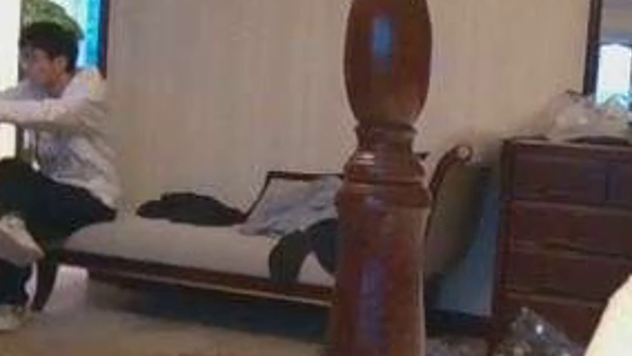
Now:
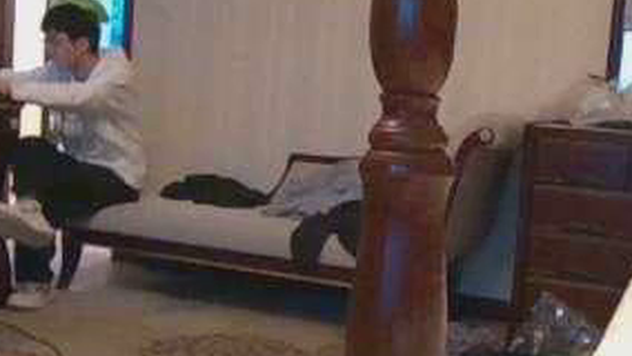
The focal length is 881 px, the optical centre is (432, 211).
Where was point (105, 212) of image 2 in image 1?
[82, 232]
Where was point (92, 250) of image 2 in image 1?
[67, 271]
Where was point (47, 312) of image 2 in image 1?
[21, 335]
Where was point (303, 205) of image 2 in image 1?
[281, 223]
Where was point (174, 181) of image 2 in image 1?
[151, 200]
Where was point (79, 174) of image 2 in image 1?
[54, 194]
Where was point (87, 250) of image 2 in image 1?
[63, 271]
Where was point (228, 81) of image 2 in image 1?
[204, 98]
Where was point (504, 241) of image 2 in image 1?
[483, 257]
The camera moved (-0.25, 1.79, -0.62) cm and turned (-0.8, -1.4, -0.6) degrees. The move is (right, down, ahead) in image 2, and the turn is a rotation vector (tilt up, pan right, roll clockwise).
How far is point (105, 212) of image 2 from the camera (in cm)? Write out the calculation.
In image 1: (82, 232)
Lens distortion: small
Without the rotation = (82, 232) rotated by (0.8, 1.4, 0.6) degrees = (107, 216)
Disparity in y = 216 - 212 = 4 px, too small to triangulate
Depth by eye ≈ 370.2 cm
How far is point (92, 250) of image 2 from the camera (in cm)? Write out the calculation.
In image 1: (67, 271)
Lens distortion: small
Without the rotation = (67, 271) rotated by (0.8, 1.4, 0.6) degrees = (92, 254)
Disparity in y = 254 - 250 = 4 px, too small to triangulate
Depth by eye ≈ 444.0 cm
